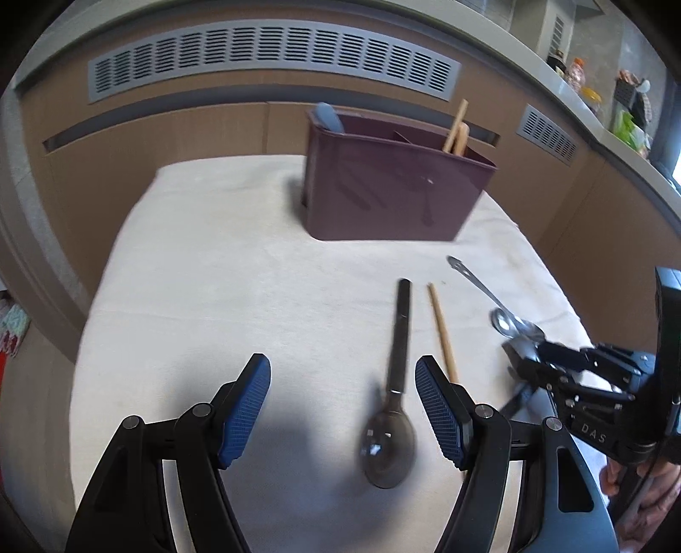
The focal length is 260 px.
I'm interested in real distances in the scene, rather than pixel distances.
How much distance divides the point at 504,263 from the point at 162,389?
349 millimetres

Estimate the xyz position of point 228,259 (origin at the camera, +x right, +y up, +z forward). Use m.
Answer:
(-0.093, 0.023, 0.201)

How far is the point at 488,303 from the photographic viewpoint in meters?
0.222

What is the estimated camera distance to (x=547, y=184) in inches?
19.40

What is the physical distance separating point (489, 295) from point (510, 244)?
120 millimetres

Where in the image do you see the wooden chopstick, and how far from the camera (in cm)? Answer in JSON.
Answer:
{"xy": [443, 334], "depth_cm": 18.8}

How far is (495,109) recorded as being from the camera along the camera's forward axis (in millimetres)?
335

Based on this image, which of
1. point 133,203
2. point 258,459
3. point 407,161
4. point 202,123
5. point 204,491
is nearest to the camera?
point 204,491

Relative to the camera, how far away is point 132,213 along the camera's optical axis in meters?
0.225

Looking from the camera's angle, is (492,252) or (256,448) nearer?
(256,448)

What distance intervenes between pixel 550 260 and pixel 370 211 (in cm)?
77.3

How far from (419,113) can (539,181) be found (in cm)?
39.8

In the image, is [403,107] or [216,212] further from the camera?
[403,107]

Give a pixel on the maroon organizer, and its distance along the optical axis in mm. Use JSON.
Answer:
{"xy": [383, 192], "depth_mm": 205}

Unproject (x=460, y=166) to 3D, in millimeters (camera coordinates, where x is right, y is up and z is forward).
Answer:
(104, 106, 195)

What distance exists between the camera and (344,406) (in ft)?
0.469

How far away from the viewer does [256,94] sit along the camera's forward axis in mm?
274

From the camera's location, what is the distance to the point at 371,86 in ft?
0.962

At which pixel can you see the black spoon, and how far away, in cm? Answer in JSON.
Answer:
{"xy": [394, 409], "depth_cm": 14.5}

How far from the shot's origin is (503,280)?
24.9cm
